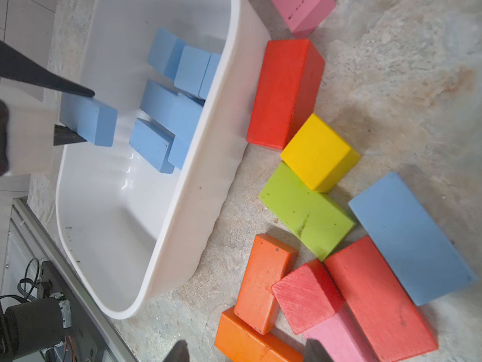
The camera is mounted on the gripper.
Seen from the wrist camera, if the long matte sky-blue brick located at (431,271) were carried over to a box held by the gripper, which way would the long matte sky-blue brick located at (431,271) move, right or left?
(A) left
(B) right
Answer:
(A)
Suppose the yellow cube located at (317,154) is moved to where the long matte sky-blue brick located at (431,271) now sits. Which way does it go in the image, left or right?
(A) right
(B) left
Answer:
(A)
